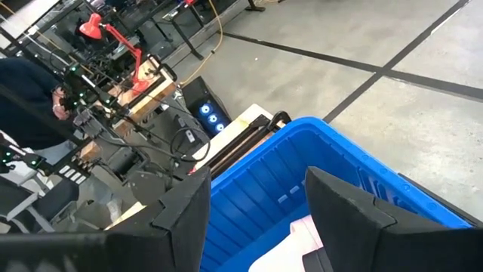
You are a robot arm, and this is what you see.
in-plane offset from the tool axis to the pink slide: Right: 6.1 centimetres and down: 28.9 centimetres.
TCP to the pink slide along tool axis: 21.7 centimetres.
